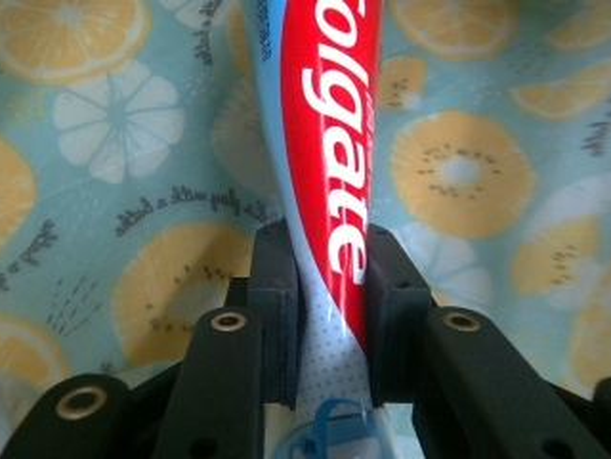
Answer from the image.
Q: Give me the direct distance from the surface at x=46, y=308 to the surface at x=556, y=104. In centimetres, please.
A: 18.1
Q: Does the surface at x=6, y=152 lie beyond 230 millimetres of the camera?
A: no
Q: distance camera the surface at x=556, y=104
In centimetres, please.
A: 15.2
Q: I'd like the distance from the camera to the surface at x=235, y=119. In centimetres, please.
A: 13.4
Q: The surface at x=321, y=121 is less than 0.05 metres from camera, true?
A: no
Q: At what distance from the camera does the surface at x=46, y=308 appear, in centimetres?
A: 11.4
